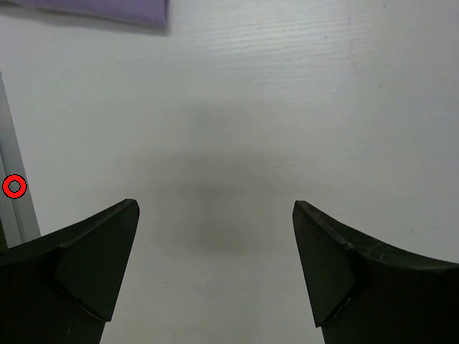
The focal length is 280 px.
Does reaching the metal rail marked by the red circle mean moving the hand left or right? left
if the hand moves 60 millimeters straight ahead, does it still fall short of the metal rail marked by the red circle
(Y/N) Y.
